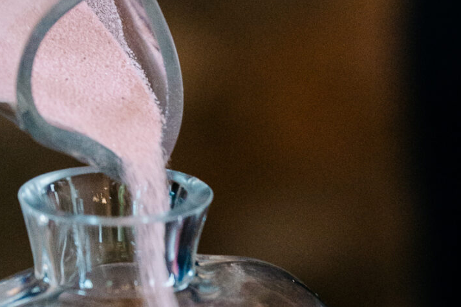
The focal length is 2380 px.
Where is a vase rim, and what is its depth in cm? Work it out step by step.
Pixel: (59, 214)
Edges: (17, 198), (211, 201)
Size in the image = √((211 − 17)² + (201 − 198)²) = 194 px
Physical size ≈ 6.0 cm
Depth = focal length × physical size / size in the image = 2380 × 6.0 / 194 = 73.6 cm
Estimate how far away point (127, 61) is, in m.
0.809
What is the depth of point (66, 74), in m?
0.792
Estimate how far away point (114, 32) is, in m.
0.806
